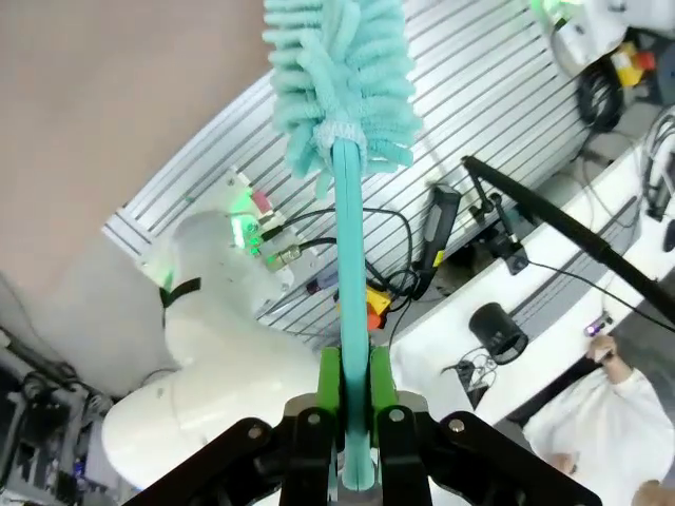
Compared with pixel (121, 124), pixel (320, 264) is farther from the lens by 32.6cm.
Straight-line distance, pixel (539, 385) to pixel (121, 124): 116.5cm.
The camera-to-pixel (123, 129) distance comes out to 36.3cm.
